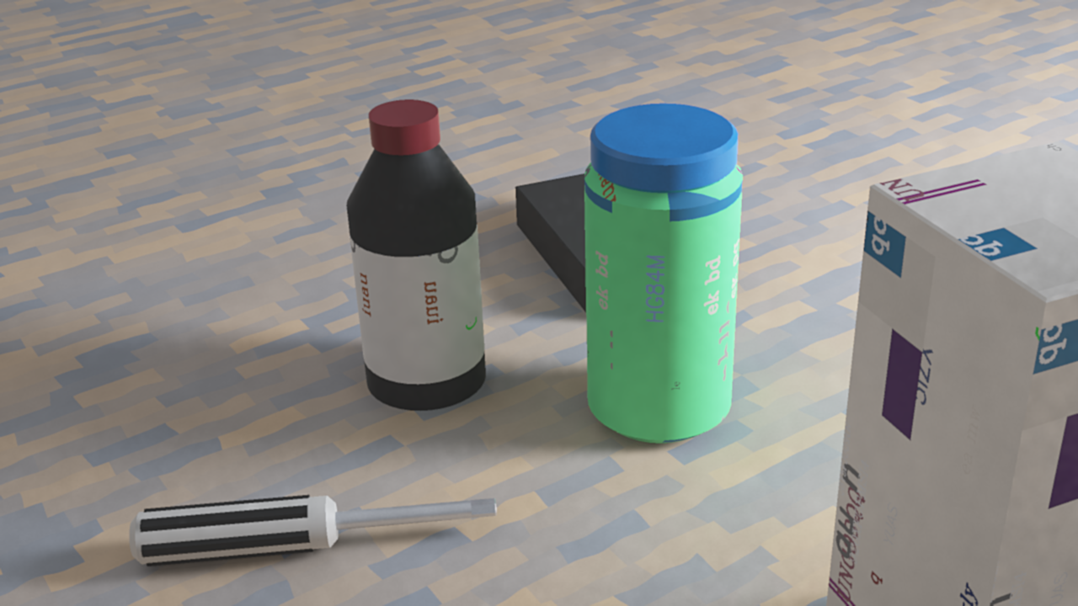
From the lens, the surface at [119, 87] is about 99 cm away.
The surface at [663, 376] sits 57 cm from the camera.
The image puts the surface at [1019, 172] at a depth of 41 cm.
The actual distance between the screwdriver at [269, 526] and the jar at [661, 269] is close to 19 cm.
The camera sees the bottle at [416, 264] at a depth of 58 cm.
